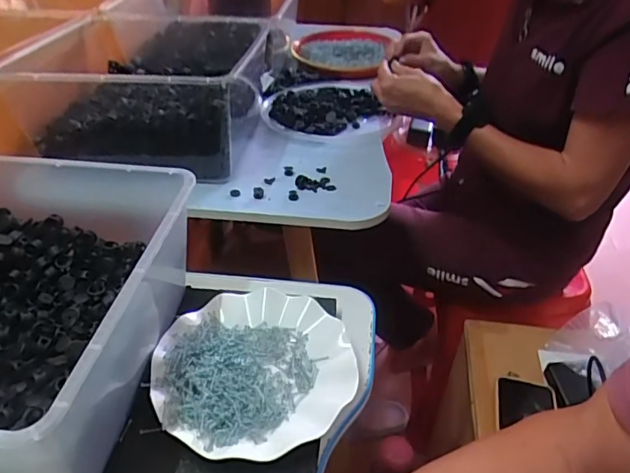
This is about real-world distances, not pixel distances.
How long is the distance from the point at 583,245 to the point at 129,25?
841 mm

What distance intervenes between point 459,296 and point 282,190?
40.0 centimetres

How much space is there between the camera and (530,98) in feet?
2.160

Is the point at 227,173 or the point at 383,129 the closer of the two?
the point at 227,173

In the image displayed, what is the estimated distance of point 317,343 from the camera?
0.502 metres

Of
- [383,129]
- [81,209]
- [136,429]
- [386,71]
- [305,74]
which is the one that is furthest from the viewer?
[305,74]

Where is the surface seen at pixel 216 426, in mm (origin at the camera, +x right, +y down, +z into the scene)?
(-82, 158, 422)

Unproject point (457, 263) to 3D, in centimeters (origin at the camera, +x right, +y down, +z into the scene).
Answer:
(22.8, 4.4, 81.4)

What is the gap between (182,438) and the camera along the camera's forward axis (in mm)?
418

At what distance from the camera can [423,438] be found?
106.1 centimetres

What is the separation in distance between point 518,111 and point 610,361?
358mm

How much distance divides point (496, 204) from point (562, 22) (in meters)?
0.282

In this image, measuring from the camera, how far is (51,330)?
483 millimetres

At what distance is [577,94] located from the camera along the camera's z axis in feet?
1.985

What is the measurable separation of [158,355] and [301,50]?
768mm

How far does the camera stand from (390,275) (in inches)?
33.84

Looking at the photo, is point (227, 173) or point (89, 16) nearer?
point (227, 173)

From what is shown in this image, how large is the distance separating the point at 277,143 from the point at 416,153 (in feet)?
1.941

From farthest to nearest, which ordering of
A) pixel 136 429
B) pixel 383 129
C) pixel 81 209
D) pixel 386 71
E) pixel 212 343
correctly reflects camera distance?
1. pixel 383 129
2. pixel 386 71
3. pixel 81 209
4. pixel 212 343
5. pixel 136 429

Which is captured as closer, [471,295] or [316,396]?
[316,396]

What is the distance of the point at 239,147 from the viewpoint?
2.384 feet

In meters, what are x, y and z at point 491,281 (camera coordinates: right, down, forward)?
(0.279, 0.070, 0.801)

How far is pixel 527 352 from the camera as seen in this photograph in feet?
2.493
